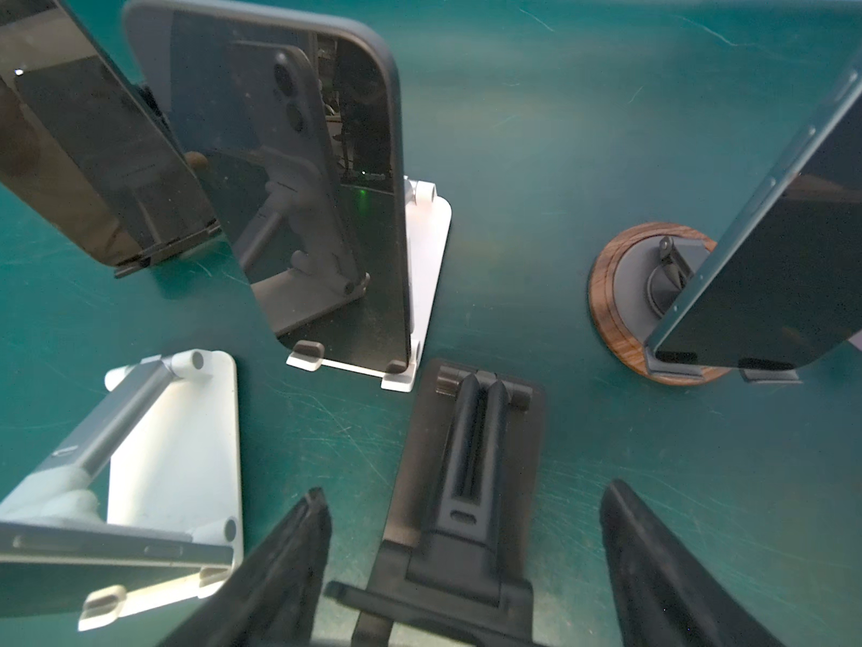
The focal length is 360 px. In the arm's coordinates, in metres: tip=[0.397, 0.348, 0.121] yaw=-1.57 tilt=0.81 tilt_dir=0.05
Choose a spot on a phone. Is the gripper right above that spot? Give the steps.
Phone: pixel (273, 86)
Going straight down, the gripper lands at: (458, 487)
Offset right in the image ≈ -0.044 m
Offset up in the image ≈ 0.096 m
Image right, in the arm's axes = (cos(yaw), sin(yaw)) = (cos(-1.57), sin(-1.57)) = (0.001, -1.000)
Image up, in the arm's axes = (-sin(yaw), cos(yaw)) = (1.000, 0.001)
Move = offset right × image right + offset up × image up = -0.044 × (0.001, -1.000) + 0.096 × (1.000, 0.001) = (0.096, 0.044) m
New position = tip + move = (0.397, 0.348) + (0.096, 0.044) = (0.493, 0.392) m
Length of the move = √(0.096² + 0.044²) = 0.106 m
Lined up (within 0.02 m)? 0.106 ≥ 0.02, so no
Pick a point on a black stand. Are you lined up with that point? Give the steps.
Black stand: pixel (449, 585)
Going straight down, the gripper lands at: (458, 487)
Offset right in the image ≈ -0.002 m
Offset up in the image ≈ -0.022 m
Image right, in the arm's axes = (cos(yaw), sin(yaw)) = (cos(-1.57), sin(-1.57)) = (0.001, -1.000)
Image up, in the arm's axes = (-sin(yaw), cos(yaw)) = (1.000, 0.001)
Move = offset right × image right + offset up × image up = -0.002 × (0.001, -1.000) + (-0.022) × (1.000, 0.001) = (-0.022, 0.002) m
New position = tip + move = (0.397, 0.348) + (-0.022, 0.002) = (0.375, 0.350) m
Length of the move = √((-0.022)² + 0.002²) = 0.022 m
Lined up (within 0.02 m)? 0.022 ≥ 0.02, so no
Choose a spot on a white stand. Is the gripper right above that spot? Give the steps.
White stand: pixel (428, 210)
Going straight down, the gripper lands at: (458, 487)
Offset right in the image ≈ -0.019 m
Offset up in the image ≈ 0.141 m
Image right, in the arm's axes = (cos(yaw), sin(yaw)) = (cos(-1.57), sin(-1.57)) = (0.001, -1.000)
Image up, in the arm's axes = (-sin(yaw), cos(yaw)) = (1.000, 0.001)
Move = offset right × image right + offset up × image up = -0.019 × (0.001, -1.000) + 0.141 × (1.000, 0.001) = (0.141, 0.019) m
New position = tip + move = (0.397, 0.348) + (0.141, 0.019) = (0.538, 0.367) m
Length of the move = √(0.141² + 0.019²) = 0.142 m
Lined up (within 0.02 m)? 0.142 ≥ 0.02, so no
